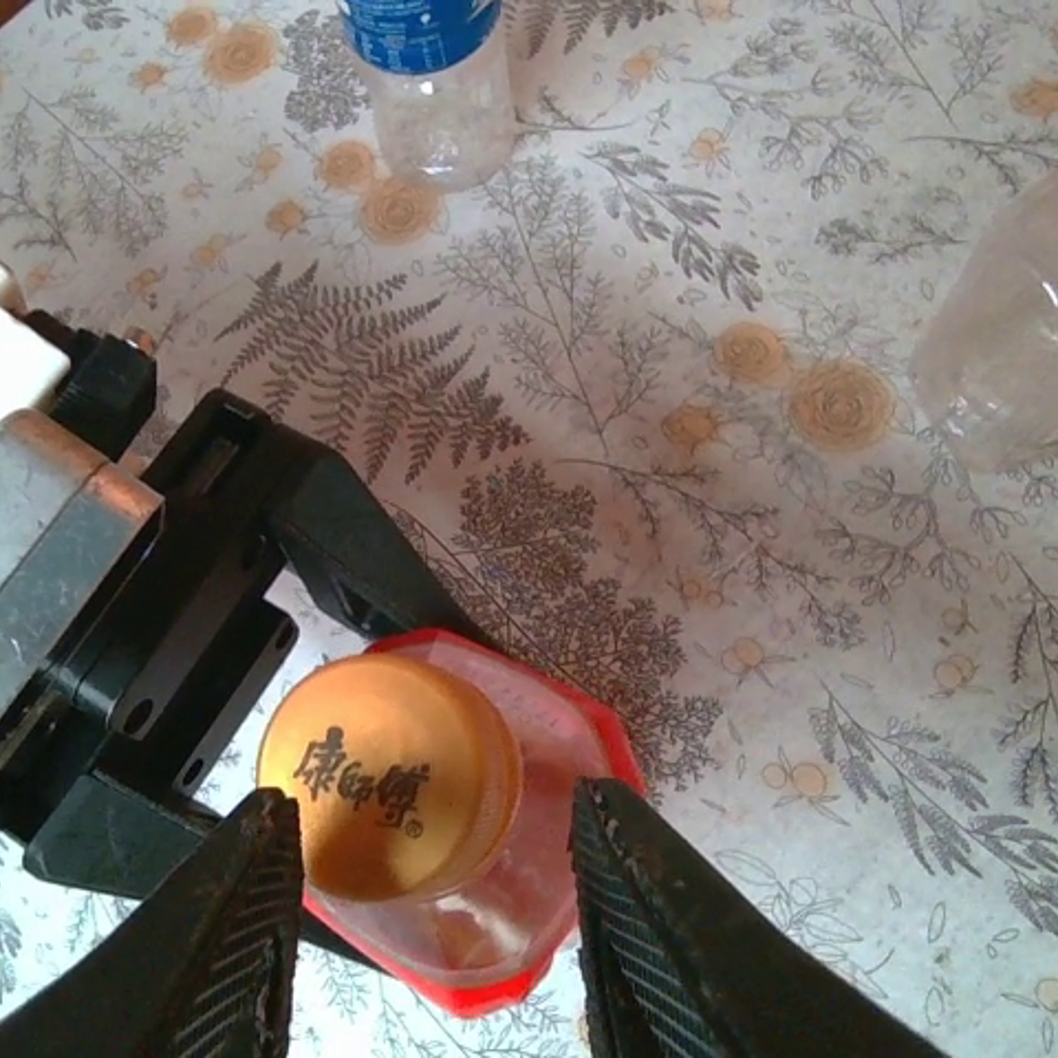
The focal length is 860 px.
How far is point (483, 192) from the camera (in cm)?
39.8
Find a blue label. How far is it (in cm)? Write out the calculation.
Position in the image: (397, 34)
Edge pixels: (349, 37), (488, 37)
Apparent span = 488 - 349 = 139 px
Real span ~ 5.4 cm
Distance from the camera = focal length * real span / apparent span = 860 * 5.4 / 139 = 33.4 cm
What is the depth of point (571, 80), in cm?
40.7
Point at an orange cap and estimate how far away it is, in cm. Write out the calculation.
Position in the image: (397, 759)
Edge pixels: (338, 665), (450, 884)
Apparent span = sqrt((450 - 338)**2 + (884 - 665)**2) = 246 px
Real span ~ 3.1 cm
Distance from the camera = focal length * real span / apparent span = 860 * 3.1 / 246 = 10.8 cm
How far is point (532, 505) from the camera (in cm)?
34.6
